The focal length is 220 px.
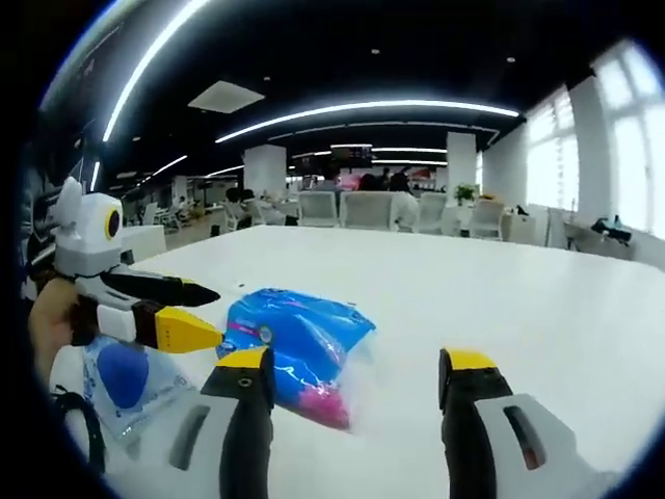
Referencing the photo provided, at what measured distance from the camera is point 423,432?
11.2cm

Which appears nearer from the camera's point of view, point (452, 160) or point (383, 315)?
point (383, 315)

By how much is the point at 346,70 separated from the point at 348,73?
8.0 centimetres

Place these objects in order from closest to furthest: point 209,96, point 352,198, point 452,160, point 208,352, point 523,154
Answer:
1. point 208,352
2. point 352,198
3. point 209,96
4. point 523,154
5. point 452,160

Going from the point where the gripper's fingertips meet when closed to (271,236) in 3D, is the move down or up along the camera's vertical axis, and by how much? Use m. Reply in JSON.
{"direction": "up", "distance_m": 0.117}

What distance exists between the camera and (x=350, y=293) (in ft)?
1.11

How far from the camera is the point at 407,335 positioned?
23.3 cm

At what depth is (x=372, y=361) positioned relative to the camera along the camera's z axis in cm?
19.4

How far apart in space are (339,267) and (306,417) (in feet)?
1.10

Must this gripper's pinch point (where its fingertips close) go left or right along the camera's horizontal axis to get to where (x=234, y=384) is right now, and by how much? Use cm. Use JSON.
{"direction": "left", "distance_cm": 5.9}

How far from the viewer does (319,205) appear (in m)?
2.41

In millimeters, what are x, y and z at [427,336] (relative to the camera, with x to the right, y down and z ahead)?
(90, 95, 228)

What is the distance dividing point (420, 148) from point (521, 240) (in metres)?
3.61

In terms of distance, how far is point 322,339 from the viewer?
0.14 m

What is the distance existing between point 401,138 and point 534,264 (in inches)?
212.27

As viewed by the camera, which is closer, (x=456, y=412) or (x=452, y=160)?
(x=456, y=412)

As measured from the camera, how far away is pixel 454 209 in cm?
260.0

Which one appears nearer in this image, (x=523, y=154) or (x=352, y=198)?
(x=352, y=198)

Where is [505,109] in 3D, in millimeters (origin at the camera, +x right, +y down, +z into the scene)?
(3114, -2869, 2831)

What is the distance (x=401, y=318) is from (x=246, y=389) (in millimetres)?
228

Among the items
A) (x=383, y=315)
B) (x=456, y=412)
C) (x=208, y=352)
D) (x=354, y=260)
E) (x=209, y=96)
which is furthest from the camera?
(x=209, y=96)

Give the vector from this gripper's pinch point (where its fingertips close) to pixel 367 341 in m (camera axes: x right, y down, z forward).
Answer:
(0.008, 0.040, 0.098)

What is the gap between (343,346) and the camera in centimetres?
14.1

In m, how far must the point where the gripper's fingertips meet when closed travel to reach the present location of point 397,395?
0.07

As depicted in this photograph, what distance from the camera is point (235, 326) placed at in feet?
0.55

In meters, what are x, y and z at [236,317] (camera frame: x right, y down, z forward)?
(-0.101, 0.058, 0.173)

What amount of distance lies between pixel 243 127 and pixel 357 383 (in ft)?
17.04
